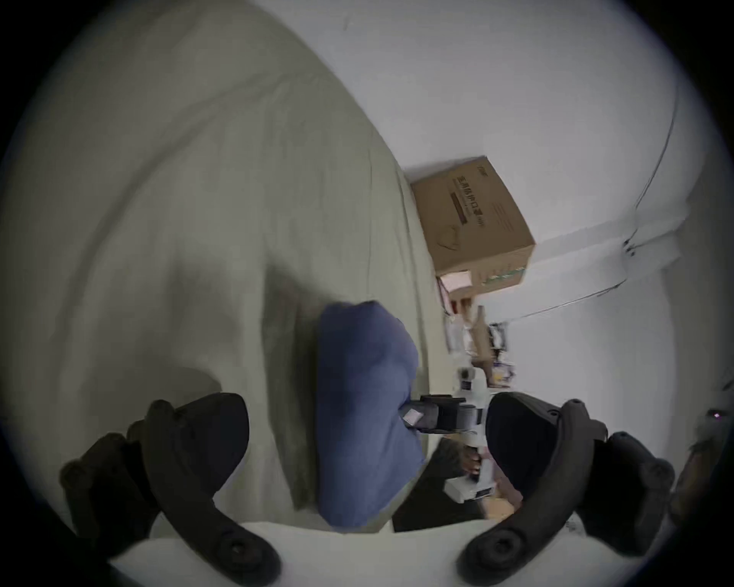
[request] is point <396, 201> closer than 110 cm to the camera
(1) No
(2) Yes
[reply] (2)
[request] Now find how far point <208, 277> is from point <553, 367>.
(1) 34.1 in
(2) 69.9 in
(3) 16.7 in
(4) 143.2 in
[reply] (4)
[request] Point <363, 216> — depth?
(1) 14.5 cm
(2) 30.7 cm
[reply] (2)
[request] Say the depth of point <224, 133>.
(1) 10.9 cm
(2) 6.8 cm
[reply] (1)
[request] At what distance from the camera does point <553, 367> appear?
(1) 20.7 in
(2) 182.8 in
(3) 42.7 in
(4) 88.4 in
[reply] (4)
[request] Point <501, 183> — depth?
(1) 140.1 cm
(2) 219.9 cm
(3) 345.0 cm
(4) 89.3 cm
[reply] (4)
